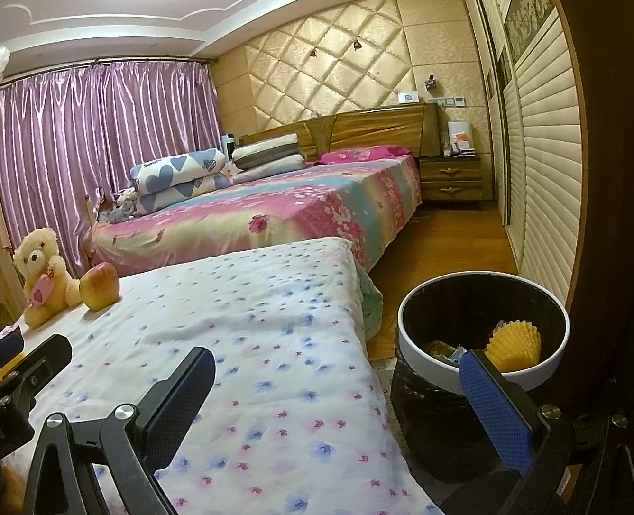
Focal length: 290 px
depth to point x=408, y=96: 2055 millimeters.
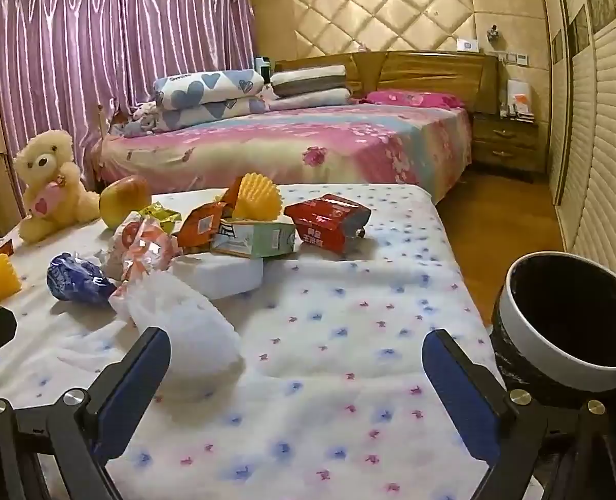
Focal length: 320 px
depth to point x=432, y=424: 147 millimeters.
